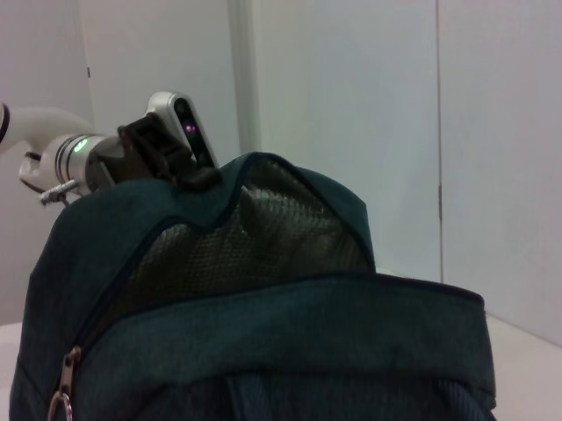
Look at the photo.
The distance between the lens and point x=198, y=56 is 125.2 centimeters.
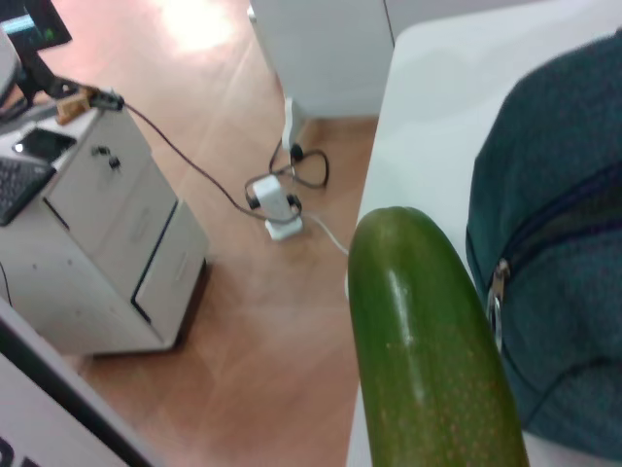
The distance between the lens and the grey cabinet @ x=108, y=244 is 119.2 centimeters.
